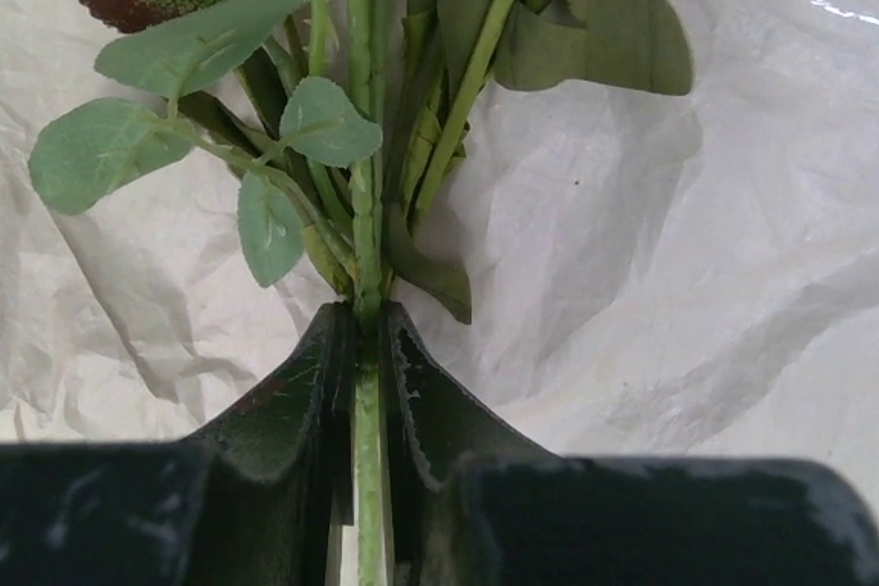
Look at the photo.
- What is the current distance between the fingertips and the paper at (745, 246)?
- 8.1 centimetres, roughly.
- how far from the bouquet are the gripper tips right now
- The gap is 7.3 centimetres.
